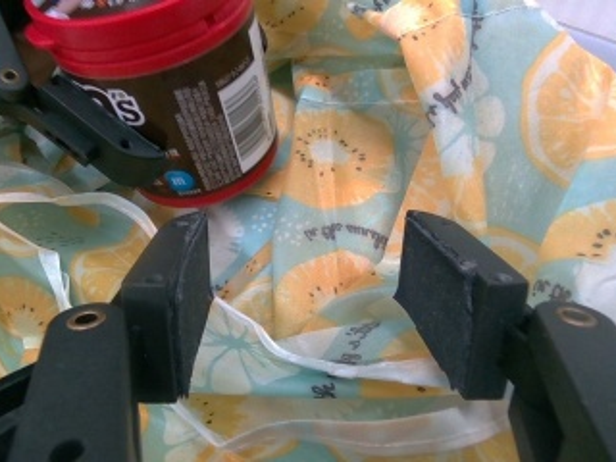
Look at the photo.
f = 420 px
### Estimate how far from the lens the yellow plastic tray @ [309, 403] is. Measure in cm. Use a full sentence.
I can't find the yellow plastic tray in this picture.

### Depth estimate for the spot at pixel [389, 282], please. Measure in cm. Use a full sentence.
As far as I can tell, the spot at pixel [389, 282] is 12.6 cm from the camera.

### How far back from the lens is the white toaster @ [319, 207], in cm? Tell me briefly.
I can't find the white toaster in this picture.

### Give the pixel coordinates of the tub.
[193, 106]

